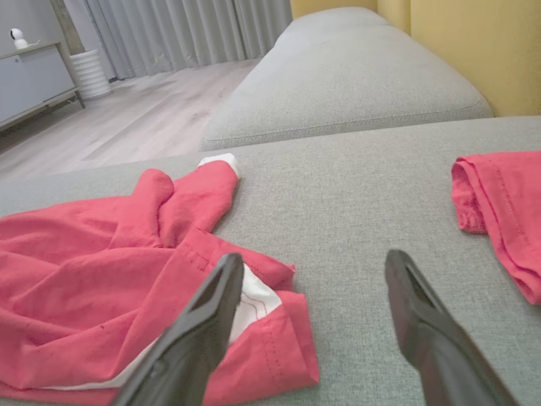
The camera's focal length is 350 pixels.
**Tell me how far into the scene the surface at <442, 334> sits, measured from the camera. Reply in plain English.**
Estimated at 2.8 inches.

**How far away does the surface at <83, 187> sit from the point where this was shot? Reply in plain English.**
17.5 inches or so.

**How far back from the lens is the surface at <530, 123>? Reply in plain English.**
Close to 15.8 inches.

**How far is the surface at <532, 342> from me, looking through this camera? Reply in plain English.**
Maybe 6.4 inches.

**Can you estimate how far the surface at <219, 7> is from the surface at <176, 107>? Reply in plain English.**
roughly 64.0 inches

